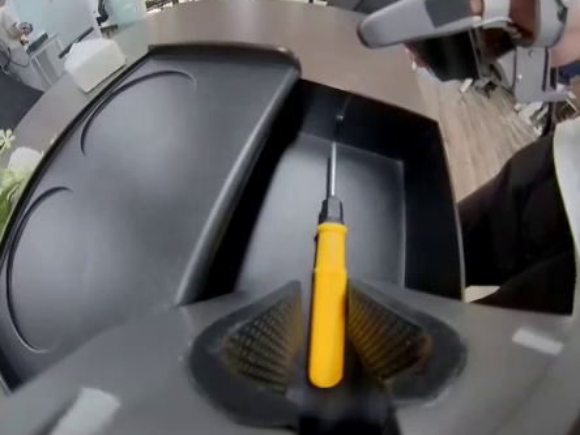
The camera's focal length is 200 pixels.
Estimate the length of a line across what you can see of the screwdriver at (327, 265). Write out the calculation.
Actual span: about 2.1 cm
Endpoints: (313, 265), (346, 266)
Span in pixels = sqrt((346 - 313)^2 + (266 - 265)^2) = 33 px
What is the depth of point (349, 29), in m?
0.375
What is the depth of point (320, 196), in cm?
14.8
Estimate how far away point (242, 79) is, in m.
0.113
